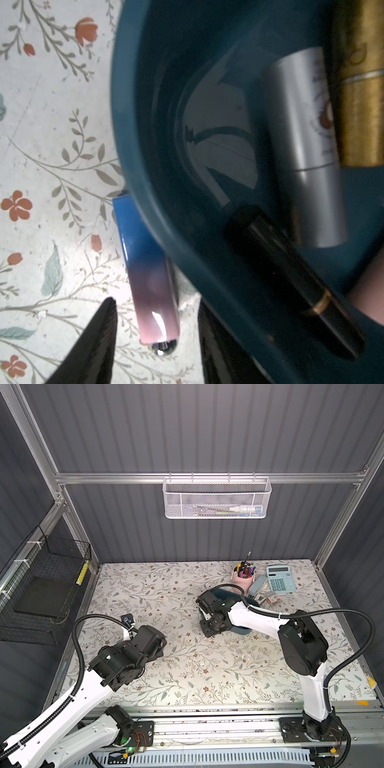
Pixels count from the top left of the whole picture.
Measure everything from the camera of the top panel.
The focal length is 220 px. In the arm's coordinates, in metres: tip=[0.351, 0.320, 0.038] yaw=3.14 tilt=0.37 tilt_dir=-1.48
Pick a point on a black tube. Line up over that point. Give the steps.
Black tube: pixel (289, 276)
Spot straight below the gripper: (163, 300)
Error right in the picture ~ 0.056 m
Error up in the picture ~ 0.014 m
Picture right, in the arm's axes = (cos(yaw), sin(yaw)) = (cos(3.14), sin(3.14)) = (-1.000, 0.002)
Picture up, in the arm's axes = (-sin(yaw), cos(yaw)) = (-0.002, -1.000)
Move = error right * picture right + error up * picture up = 0.056 * (-1.000, 0.002) + 0.014 * (-0.002, -1.000) = (-0.056, -0.014) m
Goal = tip + move = (0.351, 0.320) + (-0.056, -0.014) = (0.295, 0.306) m
Distance to move = sqrt((-0.056)**2 + (-0.014)**2) = 0.058 m
Already lined up (within 0.02 m)? 0.058 >= 0.02, so no
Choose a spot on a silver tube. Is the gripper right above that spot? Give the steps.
Silver tube: pixel (305, 149)
Spot straight below the gripper: (163, 300)
Error right in the picture ~ 0.057 m
Error up in the picture ~ 0.066 m
Picture right, in the arm's axes = (cos(yaw), sin(yaw)) = (cos(3.14), sin(3.14)) = (-1.000, 0.002)
Picture up, in the arm's axes = (-sin(yaw), cos(yaw)) = (-0.002, -1.000)
Move = error right * picture right + error up * picture up = 0.057 * (-1.000, 0.002) + 0.066 * (-0.002, -1.000) = (-0.057, -0.066) m
Goal = tip + move = (0.351, 0.320) + (-0.057, -0.066) = (0.294, 0.254) m
Distance to move = sqrt((-0.057)**2 + (-0.066)**2) = 0.087 m
Lined up (within 0.02 m)? 0.087 >= 0.02, so no
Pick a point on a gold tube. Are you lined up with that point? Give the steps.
Gold tube: pixel (361, 99)
Spot straight below the gripper: (163, 300)
Error right in the picture ~ 0.082 m
Error up in the picture ~ 0.085 m
Picture right, in the arm's axes = (cos(yaw), sin(yaw)) = (cos(3.14), sin(3.14)) = (-1.000, 0.002)
Picture up, in the arm's axes = (-sin(yaw), cos(yaw)) = (-0.002, -1.000)
Move = error right * picture right + error up * picture up = 0.082 * (-1.000, 0.002) + 0.085 * (-0.002, -1.000) = (-0.082, -0.085) m
Goal = tip + move = (0.351, 0.320) + (-0.082, -0.085) = (0.269, 0.235) m
Distance to move = sqrt((-0.082)**2 + (-0.085)**2) = 0.118 m
Lined up (within 0.02 m)? 0.118 >= 0.02, so no
